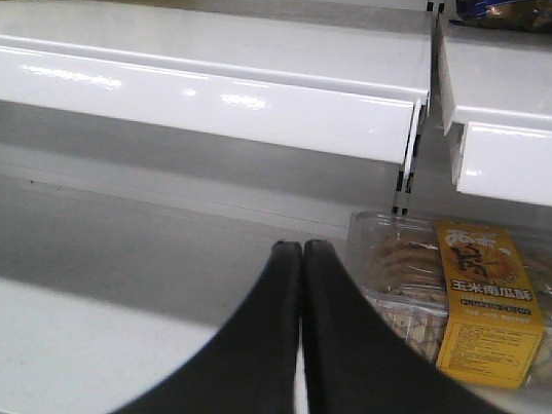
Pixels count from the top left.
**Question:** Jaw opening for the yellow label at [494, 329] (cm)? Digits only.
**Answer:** 7.2

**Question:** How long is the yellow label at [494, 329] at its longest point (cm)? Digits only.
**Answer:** 15.2

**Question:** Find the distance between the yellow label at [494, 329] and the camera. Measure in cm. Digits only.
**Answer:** 40.5

